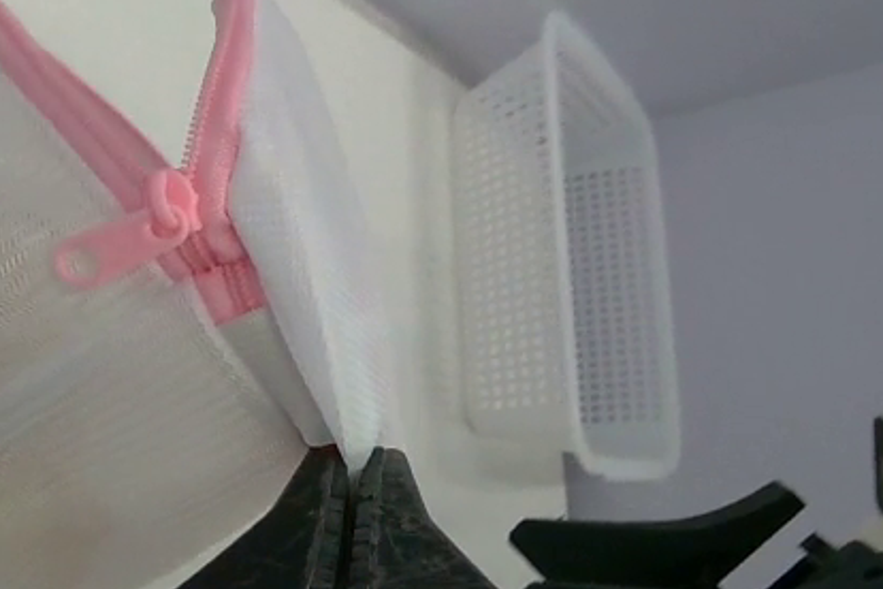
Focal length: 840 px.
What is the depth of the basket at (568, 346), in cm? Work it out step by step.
Physical span ~ 31.9 cm
Edges: (549, 16), (575, 452)
Span in the image = sqrt((575 - 549)**2 + (452 - 16)**2) = 437 px
Distance = focal length * physical span / span in the image = 840 * 31.9 / 437 = 61.3 cm
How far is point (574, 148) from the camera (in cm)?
81.9
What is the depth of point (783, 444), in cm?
74.6
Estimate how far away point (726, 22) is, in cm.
64.8
